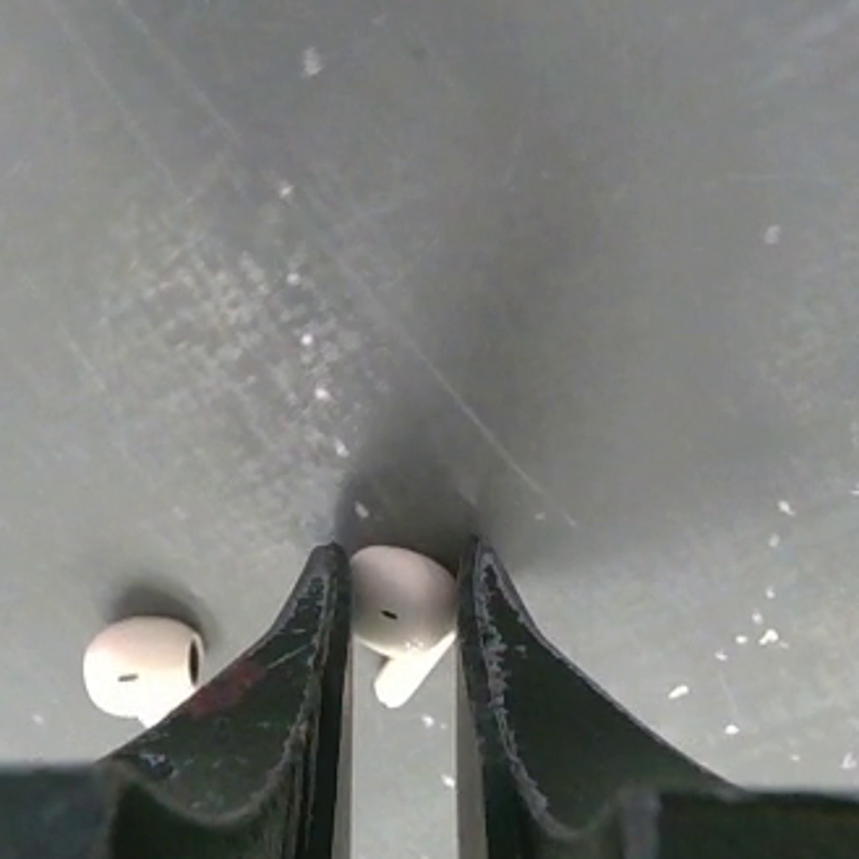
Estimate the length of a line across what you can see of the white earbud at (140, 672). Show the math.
Physical size ≈ 1.6 cm
Endpoints: (133, 717), (149, 616)
Apparent size = √((149 − 133)² + (717 − 616)²) = 102 px
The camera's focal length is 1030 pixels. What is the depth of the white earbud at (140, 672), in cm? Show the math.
Depth = focal length × physical size / apparent size = 1030 × 1.6 / 102 = 16.2 cm
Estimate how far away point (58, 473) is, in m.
0.15
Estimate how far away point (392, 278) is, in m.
0.13
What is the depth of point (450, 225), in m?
0.12
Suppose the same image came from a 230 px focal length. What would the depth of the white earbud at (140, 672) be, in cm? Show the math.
Depth = focal length × physical size / apparent size = 230 × 1.6 / 102 = 3.6 cm
